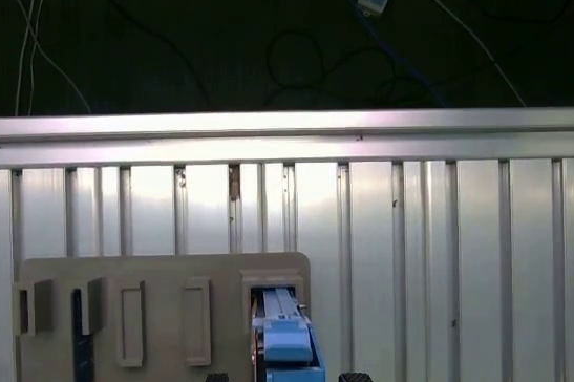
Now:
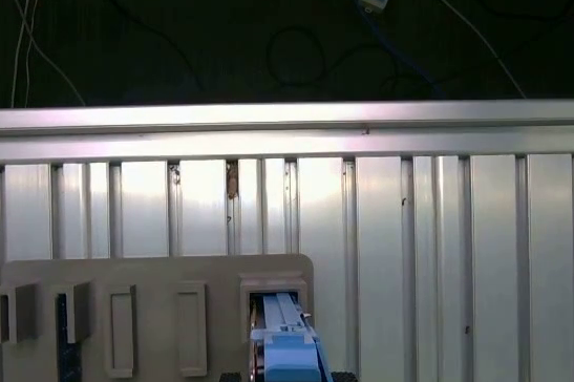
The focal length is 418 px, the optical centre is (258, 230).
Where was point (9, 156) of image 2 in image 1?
[27, 161]
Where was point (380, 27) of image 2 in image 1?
[378, 31]
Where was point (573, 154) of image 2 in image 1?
[553, 159]
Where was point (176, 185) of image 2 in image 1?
[182, 188]
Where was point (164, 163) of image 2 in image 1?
[170, 167]
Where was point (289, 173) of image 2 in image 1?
[287, 177]
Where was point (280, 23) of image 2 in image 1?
[280, 27]
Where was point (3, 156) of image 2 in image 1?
[21, 161]
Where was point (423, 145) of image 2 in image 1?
[412, 150]
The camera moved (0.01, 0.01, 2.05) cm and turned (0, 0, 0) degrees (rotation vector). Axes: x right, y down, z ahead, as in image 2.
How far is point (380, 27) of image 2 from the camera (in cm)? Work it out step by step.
Same point in image 1: (378, 31)
Lens distortion: small
With the camera's turn undone = (378, 31) rotated by (0, 0, 0) degrees = (378, 31)
Parallax in y = 31 - 27 = 4 px, too small to triangulate
Estimated depth ≈ 109.1 cm
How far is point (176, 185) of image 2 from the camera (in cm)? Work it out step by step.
Same point in image 1: (182, 188)
Lens distortion: small
With the camera's turn undone = (182, 188) rotated by (0, 0, 0) degrees = (182, 188)
Parallax in x = 182 - 176 = 6 px, too small to triangulate
Estimated depth ≈ 28.5 cm
